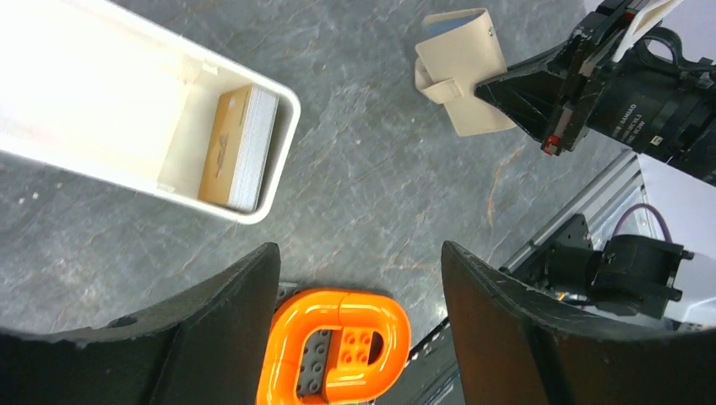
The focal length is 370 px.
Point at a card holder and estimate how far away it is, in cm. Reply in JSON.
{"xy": [461, 59], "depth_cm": 32.3}
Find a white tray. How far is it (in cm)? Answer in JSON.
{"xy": [112, 88], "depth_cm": 25.2}
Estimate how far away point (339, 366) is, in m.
0.314
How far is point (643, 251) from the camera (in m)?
0.396
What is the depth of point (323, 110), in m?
0.336
